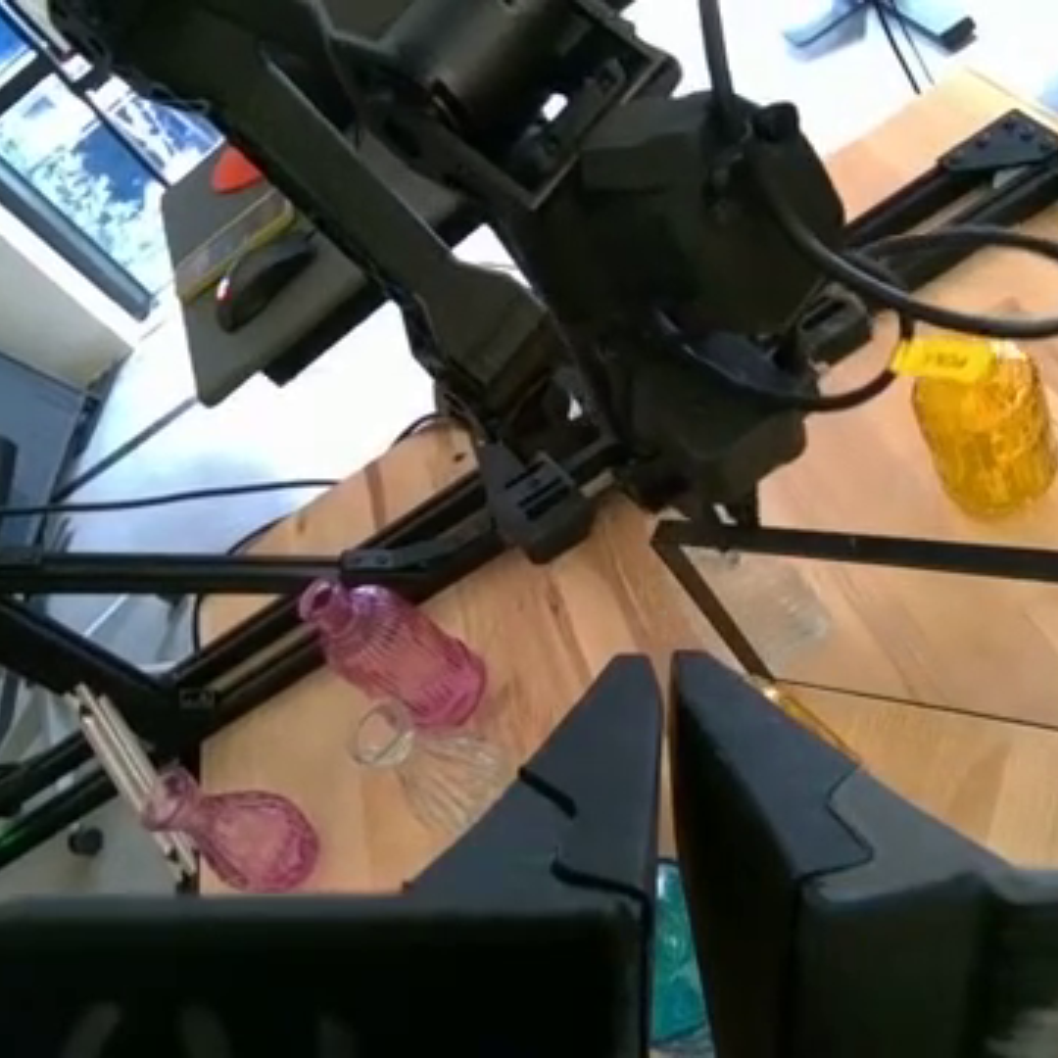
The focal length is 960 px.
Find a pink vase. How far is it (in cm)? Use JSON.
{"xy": [251, 833], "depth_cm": 57.7}
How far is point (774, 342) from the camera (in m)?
0.360
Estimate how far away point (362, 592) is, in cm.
57.2
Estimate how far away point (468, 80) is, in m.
0.314
